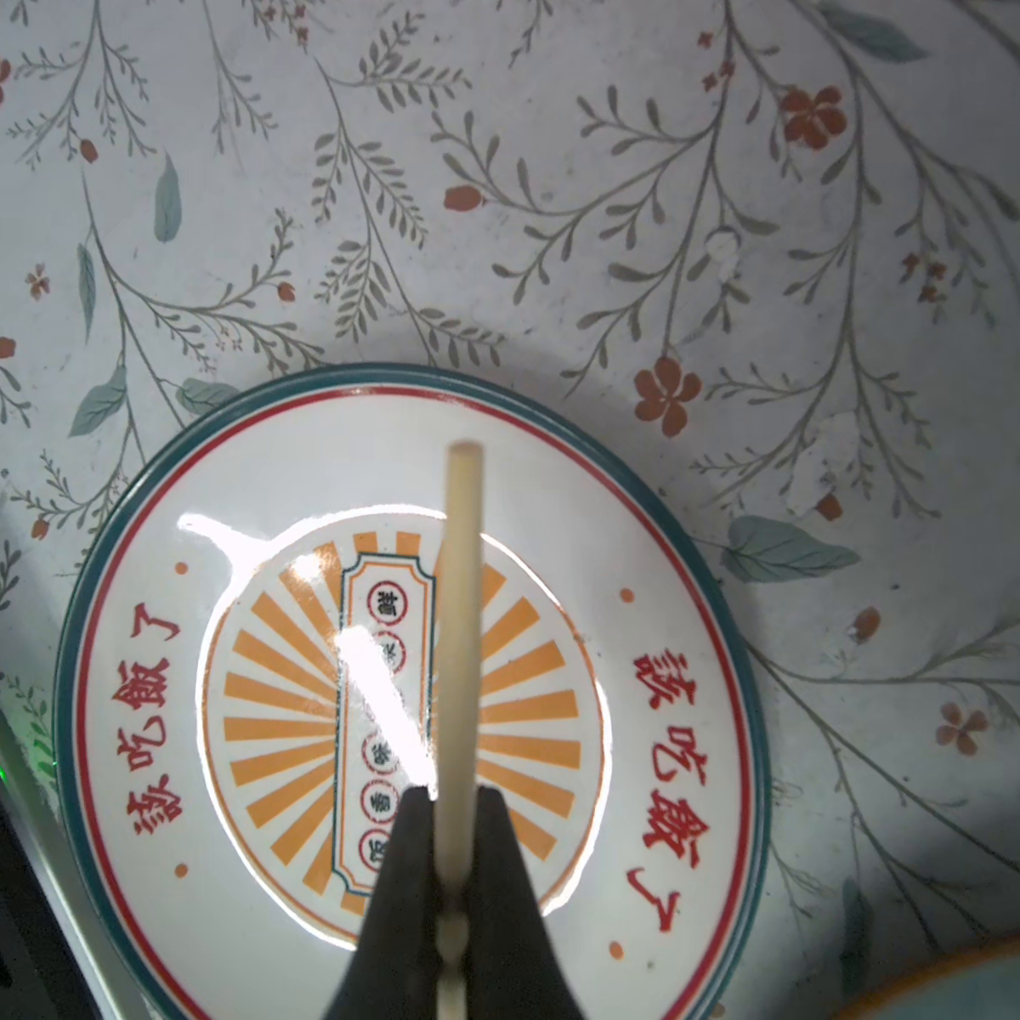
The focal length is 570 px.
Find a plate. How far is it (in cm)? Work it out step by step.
Location: (246, 728)
Edges: (57, 692), (754, 692)
Span in pixels = 754 - 57 = 697 px
Physical span ~ 19.9 cm
Distance from the camera = focal length * physical span / span in pixels = 570 * 19.9 / 697 = 16.3 cm
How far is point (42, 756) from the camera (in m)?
0.204
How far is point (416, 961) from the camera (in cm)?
6.2
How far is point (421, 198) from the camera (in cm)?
17.1
